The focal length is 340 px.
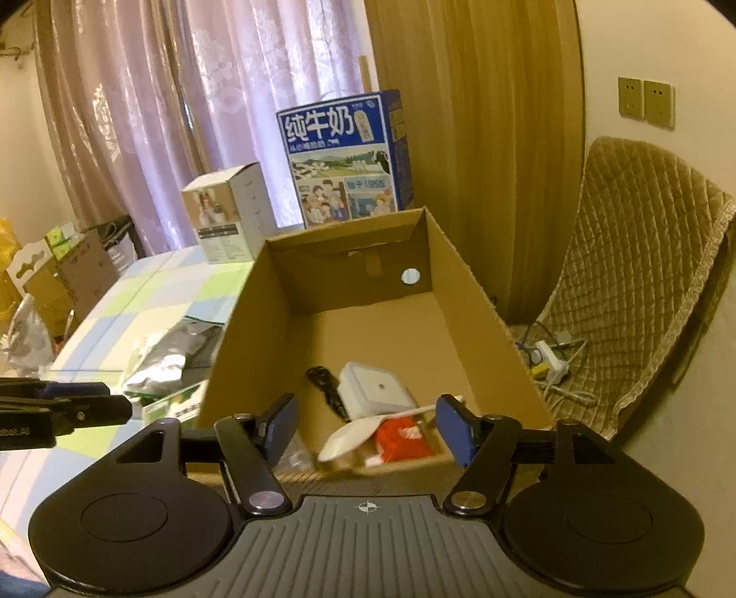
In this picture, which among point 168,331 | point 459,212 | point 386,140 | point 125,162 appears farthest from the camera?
point 125,162

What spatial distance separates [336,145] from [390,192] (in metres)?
0.133

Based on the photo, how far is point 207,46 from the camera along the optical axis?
108.1 centimetres

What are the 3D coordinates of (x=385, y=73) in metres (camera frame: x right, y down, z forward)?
(0.043, -0.511, 0.592)

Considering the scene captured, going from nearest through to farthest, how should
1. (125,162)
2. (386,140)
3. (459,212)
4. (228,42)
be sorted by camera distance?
(386,140) < (459,212) < (228,42) < (125,162)

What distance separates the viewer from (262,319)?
372 mm

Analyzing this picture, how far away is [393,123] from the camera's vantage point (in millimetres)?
536

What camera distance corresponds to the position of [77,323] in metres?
1.036

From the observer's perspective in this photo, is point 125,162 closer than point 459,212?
No

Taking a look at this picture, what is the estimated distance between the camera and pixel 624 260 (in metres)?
0.531

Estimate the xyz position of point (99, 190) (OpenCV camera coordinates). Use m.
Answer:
(-1.526, -0.729, 1.447)

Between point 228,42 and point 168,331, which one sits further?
point 228,42

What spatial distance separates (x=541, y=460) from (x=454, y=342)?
0.330 metres

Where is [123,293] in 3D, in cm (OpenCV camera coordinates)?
(-59.5, -6.0, 70.0)

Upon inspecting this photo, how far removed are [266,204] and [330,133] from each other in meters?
0.231

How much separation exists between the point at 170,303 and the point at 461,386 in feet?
1.844

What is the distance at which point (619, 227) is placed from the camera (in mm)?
537

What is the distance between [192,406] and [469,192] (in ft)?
2.365

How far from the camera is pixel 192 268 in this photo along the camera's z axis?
2.346ft

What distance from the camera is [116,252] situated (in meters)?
1.357

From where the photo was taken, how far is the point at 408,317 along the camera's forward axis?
46.0 cm

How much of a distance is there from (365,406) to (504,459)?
0.734 feet
